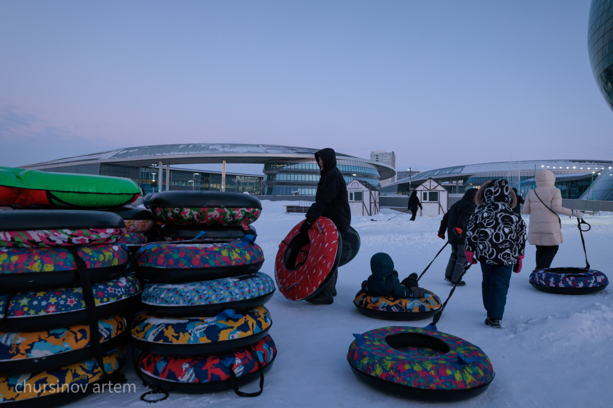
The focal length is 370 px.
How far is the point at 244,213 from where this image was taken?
3291mm

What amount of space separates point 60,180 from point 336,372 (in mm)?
2604

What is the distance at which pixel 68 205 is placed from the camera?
2.95 meters

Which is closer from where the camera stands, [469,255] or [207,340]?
[207,340]

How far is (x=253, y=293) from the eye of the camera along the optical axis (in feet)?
8.82

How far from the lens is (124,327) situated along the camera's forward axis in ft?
8.46

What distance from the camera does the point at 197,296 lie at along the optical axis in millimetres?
2488

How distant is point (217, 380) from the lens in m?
2.38

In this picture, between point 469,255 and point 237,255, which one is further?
point 469,255

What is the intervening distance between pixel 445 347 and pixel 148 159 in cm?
5967

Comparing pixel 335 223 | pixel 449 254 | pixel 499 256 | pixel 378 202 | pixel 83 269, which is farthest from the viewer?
pixel 378 202

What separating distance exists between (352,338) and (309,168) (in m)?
54.6

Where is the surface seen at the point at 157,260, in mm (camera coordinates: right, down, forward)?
(-1051, 401, 2590)

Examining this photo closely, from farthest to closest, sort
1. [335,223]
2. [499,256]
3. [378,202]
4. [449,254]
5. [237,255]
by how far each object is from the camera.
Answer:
[378,202] → [449,254] → [335,223] → [499,256] → [237,255]

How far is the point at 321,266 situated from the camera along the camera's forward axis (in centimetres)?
399

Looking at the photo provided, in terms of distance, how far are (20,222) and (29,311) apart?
0.53m

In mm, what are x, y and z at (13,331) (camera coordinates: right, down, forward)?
(-1692, 739, 2125)

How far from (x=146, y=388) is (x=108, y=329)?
48 centimetres

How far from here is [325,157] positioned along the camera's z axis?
4.69m

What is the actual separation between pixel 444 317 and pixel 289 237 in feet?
6.91

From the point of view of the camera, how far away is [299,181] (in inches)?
2255

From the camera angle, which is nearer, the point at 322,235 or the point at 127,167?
the point at 322,235

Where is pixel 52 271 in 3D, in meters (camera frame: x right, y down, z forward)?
(-1.53, 0.41, 2.21)
